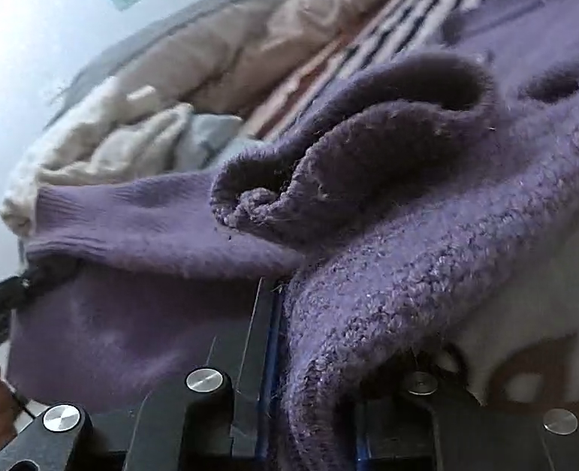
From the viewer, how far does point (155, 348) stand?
23.3 cm

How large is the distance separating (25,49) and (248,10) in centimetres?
211.3

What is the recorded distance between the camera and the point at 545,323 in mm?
192

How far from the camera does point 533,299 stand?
0.21 m

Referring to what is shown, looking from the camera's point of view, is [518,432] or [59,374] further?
[59,374]

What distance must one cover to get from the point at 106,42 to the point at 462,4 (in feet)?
8.54

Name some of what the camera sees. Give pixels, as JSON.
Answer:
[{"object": "cardigan", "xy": [463, 208]}]

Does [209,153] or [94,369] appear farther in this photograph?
[209,153]

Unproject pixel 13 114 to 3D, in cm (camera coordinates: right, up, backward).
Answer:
(-159.1, 64.0, -223.7)

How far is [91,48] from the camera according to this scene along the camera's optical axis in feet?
8.31

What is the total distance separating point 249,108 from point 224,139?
348 millimetres

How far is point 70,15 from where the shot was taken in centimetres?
244.0

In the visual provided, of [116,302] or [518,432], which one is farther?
[116,302]

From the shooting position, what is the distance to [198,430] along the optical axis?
7.5 cm

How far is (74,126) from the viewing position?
503 mm

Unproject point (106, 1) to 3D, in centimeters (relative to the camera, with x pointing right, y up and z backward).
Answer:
(-123.4, 150.8, -259.4)

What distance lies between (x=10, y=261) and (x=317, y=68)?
7.020 ft

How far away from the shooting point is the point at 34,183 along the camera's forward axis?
1.566 ft
